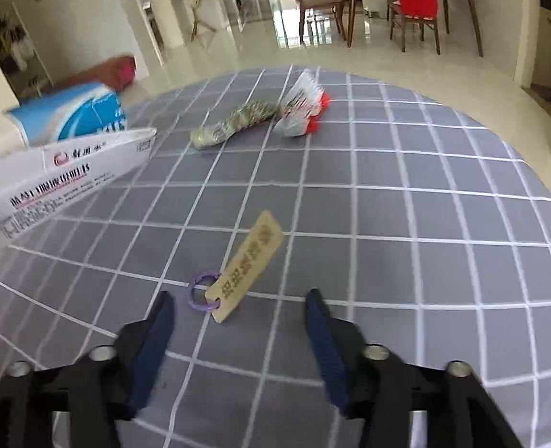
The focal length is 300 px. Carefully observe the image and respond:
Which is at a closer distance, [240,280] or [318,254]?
[240,280]

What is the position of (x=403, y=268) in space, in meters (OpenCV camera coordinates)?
(0.061, 0.021, 0.131)

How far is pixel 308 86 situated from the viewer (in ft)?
0.708

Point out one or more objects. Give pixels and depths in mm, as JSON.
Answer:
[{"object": "tag", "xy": [248, 266], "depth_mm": 124}]

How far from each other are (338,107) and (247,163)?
3.86 inches

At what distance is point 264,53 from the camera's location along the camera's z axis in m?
2.376

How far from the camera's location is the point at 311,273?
0.139 meters

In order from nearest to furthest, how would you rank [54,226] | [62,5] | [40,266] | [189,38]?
[40,266] < [54,226] < [62,5] < [189,38]

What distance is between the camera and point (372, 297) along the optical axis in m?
0.125

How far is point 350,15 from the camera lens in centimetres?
204.8

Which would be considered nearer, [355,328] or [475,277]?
[355,328]

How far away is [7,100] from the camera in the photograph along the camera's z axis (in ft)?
3.246

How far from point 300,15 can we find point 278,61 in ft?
2.299

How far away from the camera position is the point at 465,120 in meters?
0.203

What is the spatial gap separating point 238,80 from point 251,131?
0.117 metres

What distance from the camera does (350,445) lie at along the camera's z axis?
8.5 centimetres

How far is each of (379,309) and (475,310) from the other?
0.049 meters

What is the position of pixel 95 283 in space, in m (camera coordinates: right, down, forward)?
(-0.107, 0.037, 0.152)
